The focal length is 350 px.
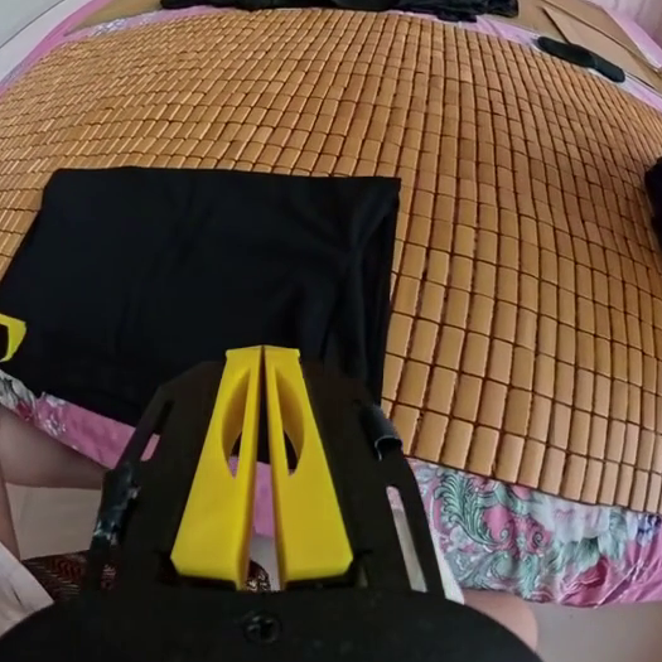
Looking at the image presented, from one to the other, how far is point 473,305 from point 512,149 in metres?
0.245

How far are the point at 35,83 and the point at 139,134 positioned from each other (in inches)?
22.60

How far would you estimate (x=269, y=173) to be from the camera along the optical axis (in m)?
0.356

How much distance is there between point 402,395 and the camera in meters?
0.277

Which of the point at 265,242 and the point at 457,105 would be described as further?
the point at 457,105

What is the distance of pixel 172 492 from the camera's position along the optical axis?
0.063 metres

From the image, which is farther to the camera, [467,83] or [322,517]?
[467,83]

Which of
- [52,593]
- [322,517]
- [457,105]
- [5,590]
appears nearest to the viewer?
[322,517]

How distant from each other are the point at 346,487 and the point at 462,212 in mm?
342

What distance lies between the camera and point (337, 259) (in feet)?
1.002

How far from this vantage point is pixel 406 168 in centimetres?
37.6

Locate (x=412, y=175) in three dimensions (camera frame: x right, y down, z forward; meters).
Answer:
(0.094, -0.170, 0.371)

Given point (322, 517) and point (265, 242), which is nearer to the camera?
point (322, 517)

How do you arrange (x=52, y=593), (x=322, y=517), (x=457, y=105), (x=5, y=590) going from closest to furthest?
(x=322, y=517) → (x=5, y=590) → (x=52, y=593) → (x=457, y=105)

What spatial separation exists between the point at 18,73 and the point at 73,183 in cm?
84.6

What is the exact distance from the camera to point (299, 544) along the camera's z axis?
0.059m

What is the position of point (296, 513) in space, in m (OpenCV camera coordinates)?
(-0.006, 0.036, 0.065)

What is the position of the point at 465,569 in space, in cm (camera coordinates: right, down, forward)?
(11.9, 18.9, 24.2)

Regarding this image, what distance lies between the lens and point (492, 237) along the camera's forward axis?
1.093ft

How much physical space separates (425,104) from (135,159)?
0.395 metres

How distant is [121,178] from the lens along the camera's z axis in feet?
1.158

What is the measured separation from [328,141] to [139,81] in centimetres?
39.9

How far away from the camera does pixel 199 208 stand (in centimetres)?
33.5
